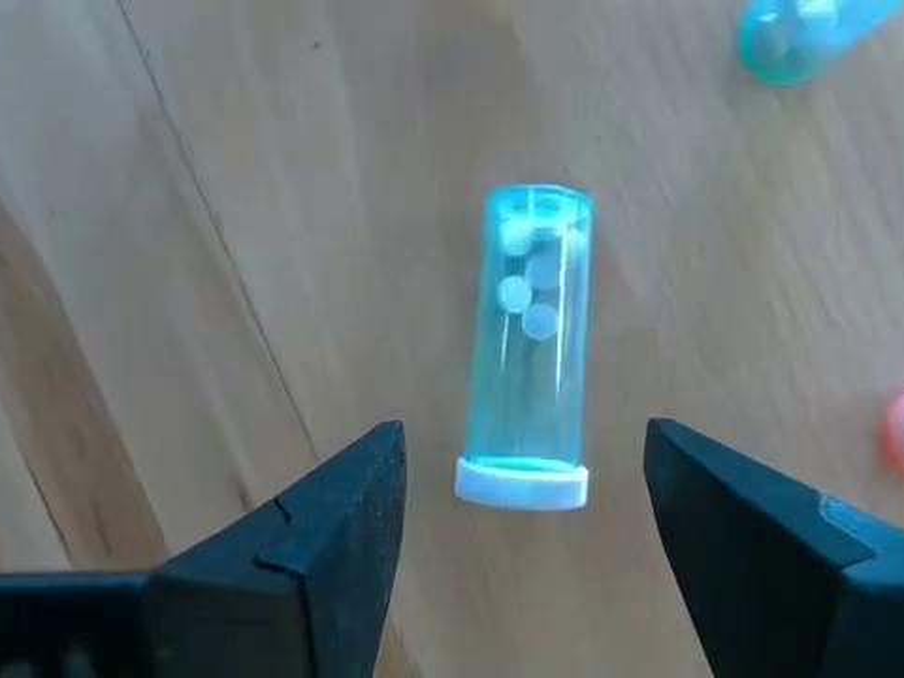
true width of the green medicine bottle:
2.5 centimetres
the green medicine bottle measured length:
6.9 centimetres
